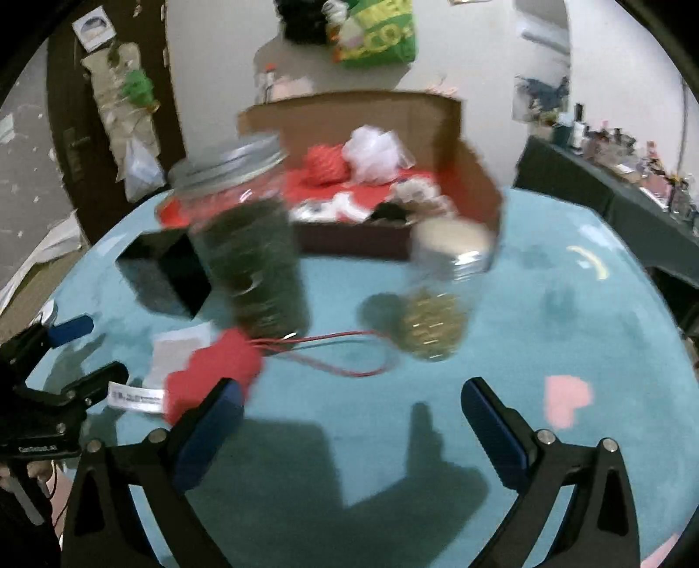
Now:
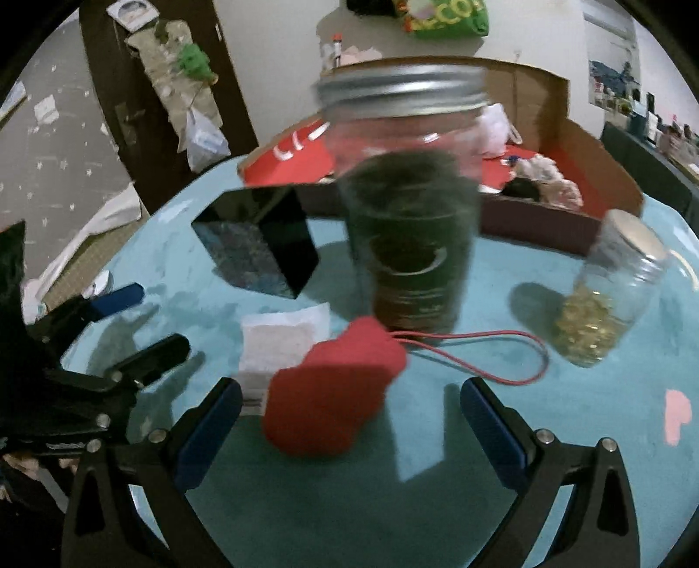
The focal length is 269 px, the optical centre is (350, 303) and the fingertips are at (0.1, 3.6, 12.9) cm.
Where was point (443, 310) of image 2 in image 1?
[279, 319]
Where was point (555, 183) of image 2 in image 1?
[425, 202]
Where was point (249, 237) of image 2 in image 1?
[154, 273]
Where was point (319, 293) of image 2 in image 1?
[210, 313]
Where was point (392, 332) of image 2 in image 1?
[250, 340]
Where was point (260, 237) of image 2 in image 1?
[160, 272]
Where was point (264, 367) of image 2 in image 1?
[164, 372]
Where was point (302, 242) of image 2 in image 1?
[197, 274]
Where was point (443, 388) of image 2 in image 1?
[297, 383]
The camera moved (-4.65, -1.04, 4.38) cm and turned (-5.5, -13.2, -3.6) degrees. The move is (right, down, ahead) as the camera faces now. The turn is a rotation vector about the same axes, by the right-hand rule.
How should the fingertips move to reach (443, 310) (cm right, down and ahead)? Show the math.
Same point in image 1: (279, 319)
Lens distortion: small
Without the rotation = (279, 319) rotated by (5.5, 13.2, 3.6) degrees = (343, 291)
Shift in x = 343 − 443 = -100 px
Pixels from centre = 343 − 350 = -7 px
Depth = (focal length × move right − pixels from centre × move ahead) / shift = (269 × (-4.65) − (-7) × 4.38) / (-100) = (-1250.85 − (-30.66)) / (-100) = -1220.19 / (-100) = 12.2 cm
Right of the camera ≈ 4.4 cm
Down from the camera ≈ 0.3 cm
From the fingertips = (right, down, depth) − fingertips = (4.4, 0.3, 12.2) − (0.1, 3.6, 12.9) = (4.3, -3.3, -0.7) cm
Between the fingers? no
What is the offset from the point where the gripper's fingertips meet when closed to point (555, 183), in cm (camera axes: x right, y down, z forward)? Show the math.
Same point in image 1: (425, 202)
Lens distortion: too large to triangulate
Depth by eye ≈ 16.9 cm
Right of the camera ≈ 18.2 cm
Down from the camera ≈ -10.7 cm
From the fingertips = (right, down, depth) − fingertips = (18.2, -10.7, 16.9) − (0.1, 3.6, 12.9) = (18.1, -14.3, 4.0) cm
Between the fingers? no
